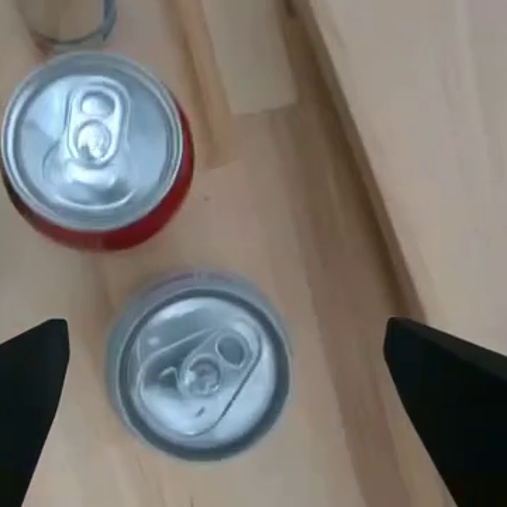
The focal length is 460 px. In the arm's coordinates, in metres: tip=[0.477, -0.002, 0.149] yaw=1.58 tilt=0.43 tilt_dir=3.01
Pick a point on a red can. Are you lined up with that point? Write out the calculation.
Red can: at (96, 148)
Where the gripper would land: (215, 322)
Gap right in the picture: about -0.036 m
Gap up in the picture: about 0.051 m
Picture right, in the arm's axes = (cos(yaw), sin(yaw)) = (cos(1.58), sin(1.58)) = (-0.009, 1.000)
Picture up, in the arm's axes = (-sin(yaw), cos(yaw)) = (-1.000, -0.009)
Move = gap right * picture right + gap up * picture up = -0.036 * (-0.009, 1.000) + 0.051 * (-1.000, -0.009) = (-0.051, -0.036) m
Goal = tip + move = (0.477, -0.002) + (-0.051, -0.036) = (0.426, -0.038) m
Length of the move = sqrt((-0.051)^2 + (-0.036)^2) = 0.062 m
Lined up (within 0.02 m)? 0.062 >= 0.02, so no
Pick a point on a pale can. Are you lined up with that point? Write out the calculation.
Pale can: at (199, 362)
Where the gripper would land: (215, 322)
Gap right in the picture: about -0.005 m
Gap up in the picture: about -0.012 m
Picture right, in the arm's axes = (cos(yaw), sin(yaw)) = (cos(1.58), sin(1.58)) = (-0.009, 1.000)
Picture up, in the arm's axes = (-sin(yaw), cos(yaw)) = (-1.000, -0.009)
Move = gap right * picture right + gap up * picture up = -0.005 * (-0.009, 1.000) + (-0.012) * (-1.000, -0.009) = (0.012, -0.005) m
Goal = tip + move = (0.477, -0.002) + (0.012, -0.005) = (0.489, -0.007) m
Length of the move = sqrt(0.012^2 + (-0.005)^2) = 0.013 m
Lined up (within 0.02 m)? 0.013 < 0.02, so yes
